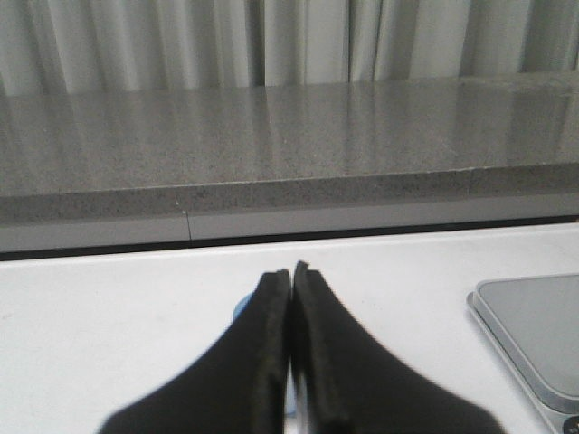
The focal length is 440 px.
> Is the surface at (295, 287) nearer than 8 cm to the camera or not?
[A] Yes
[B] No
B
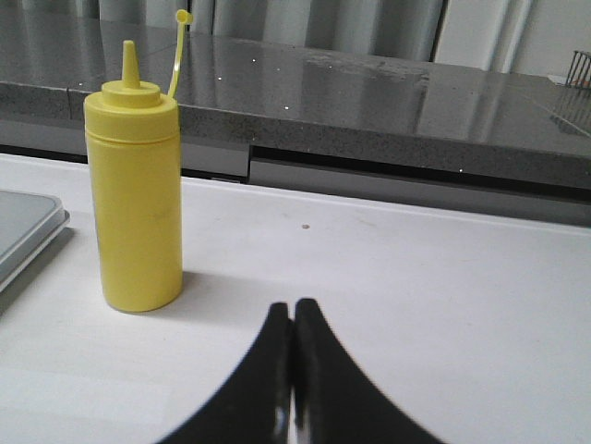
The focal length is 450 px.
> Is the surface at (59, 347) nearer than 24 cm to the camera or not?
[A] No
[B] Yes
A
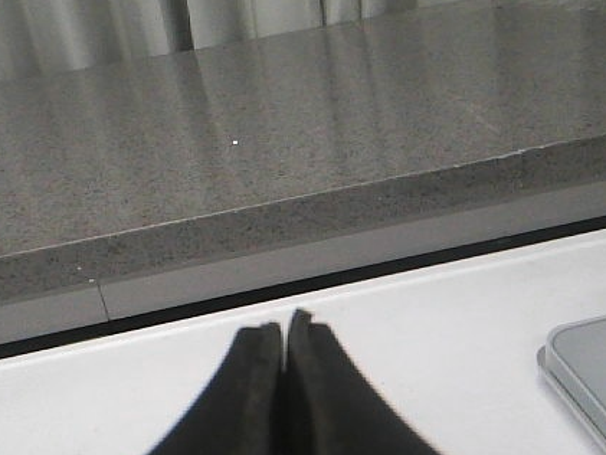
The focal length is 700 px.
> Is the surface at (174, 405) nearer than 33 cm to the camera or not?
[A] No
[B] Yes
A
